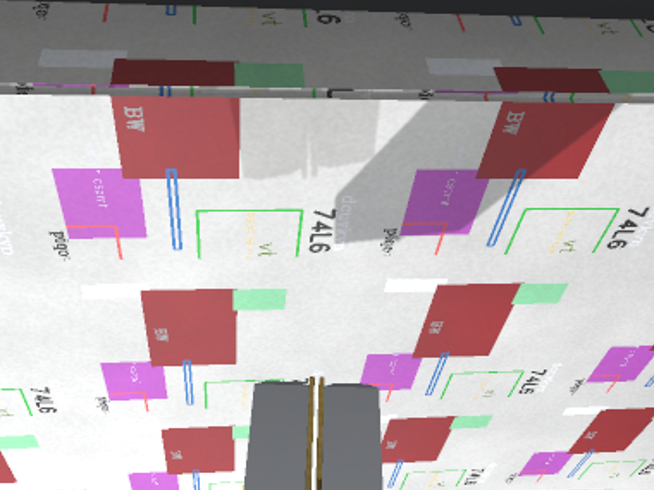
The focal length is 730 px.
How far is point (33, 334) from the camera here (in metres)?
0.133

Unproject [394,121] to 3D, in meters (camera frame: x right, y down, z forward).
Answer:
(0.010, -0.017, 0.102)

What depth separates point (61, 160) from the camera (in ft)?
0.332

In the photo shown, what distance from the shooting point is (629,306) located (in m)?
0.146

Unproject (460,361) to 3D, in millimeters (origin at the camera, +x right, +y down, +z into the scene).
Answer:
(28, 25, 156)

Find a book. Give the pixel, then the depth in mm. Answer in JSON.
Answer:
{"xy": [302, 222], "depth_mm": 117}

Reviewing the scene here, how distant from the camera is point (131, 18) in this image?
10.3cm

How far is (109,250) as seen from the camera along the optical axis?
117 mm

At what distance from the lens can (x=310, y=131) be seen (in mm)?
102

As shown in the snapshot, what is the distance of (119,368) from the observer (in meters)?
0.145

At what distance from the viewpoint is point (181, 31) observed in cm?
10.2
